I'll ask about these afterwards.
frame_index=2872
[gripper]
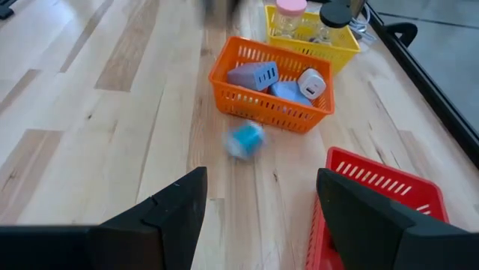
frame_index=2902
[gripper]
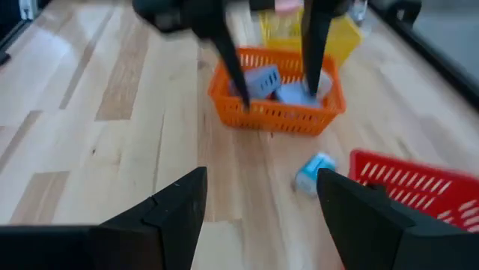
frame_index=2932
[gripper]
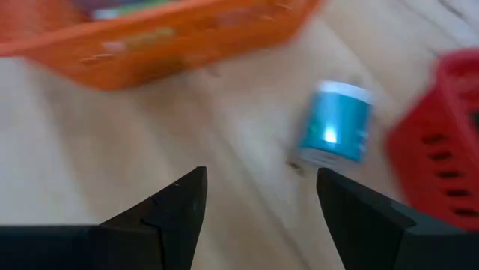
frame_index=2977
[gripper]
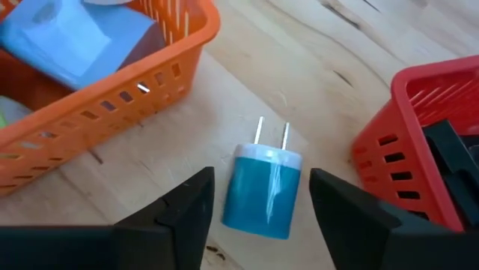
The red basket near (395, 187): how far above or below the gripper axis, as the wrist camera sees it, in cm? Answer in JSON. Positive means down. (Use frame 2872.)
{"down_cm": 8.2}
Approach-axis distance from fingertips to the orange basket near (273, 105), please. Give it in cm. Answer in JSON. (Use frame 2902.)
{"answer_cm": 17.1}
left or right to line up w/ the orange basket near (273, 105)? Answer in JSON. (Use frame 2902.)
{"answer": "right"}
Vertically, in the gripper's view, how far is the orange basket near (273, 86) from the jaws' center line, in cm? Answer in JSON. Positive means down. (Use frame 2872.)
{"down_cm": -0.3}
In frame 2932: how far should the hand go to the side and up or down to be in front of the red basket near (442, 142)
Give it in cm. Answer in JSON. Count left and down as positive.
{"left_cm": -6.4, "down_cm": -2.3}
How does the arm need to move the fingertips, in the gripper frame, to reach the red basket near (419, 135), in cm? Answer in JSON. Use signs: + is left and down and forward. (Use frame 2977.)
{"left_cm": -4.7, "down_cm": -2.9, "forward_cm": -2.3}
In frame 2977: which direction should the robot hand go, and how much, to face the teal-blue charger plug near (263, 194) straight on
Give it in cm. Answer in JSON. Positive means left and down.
{"left_cm": 0.0, "down_cm": 0.5}
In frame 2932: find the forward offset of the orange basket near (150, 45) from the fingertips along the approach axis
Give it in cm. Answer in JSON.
{"answer_cm": 2.8}
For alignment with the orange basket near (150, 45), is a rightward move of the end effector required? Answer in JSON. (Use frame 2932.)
{"answer": false}
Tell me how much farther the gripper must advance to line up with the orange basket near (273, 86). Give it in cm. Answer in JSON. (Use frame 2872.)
{"answer_cm": 24.7}
